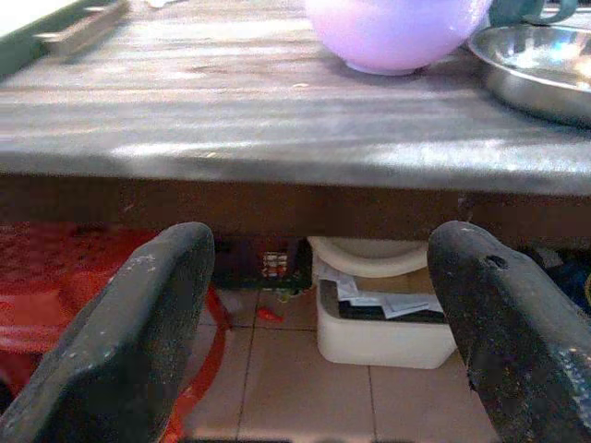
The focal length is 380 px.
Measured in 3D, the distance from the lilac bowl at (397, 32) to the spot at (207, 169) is 15.2 centimetres.
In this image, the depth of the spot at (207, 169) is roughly 21.3 centimetres.
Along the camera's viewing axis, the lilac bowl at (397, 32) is 24.4 centimetres out.
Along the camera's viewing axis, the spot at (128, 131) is 22.3 centimetres out.
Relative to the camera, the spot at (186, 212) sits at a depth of 23.9 centimetres.
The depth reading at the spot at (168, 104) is 24.8 centimetres.
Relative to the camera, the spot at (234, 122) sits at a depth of 23.2 centimetres.
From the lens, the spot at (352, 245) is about 66.1 centimetres away.
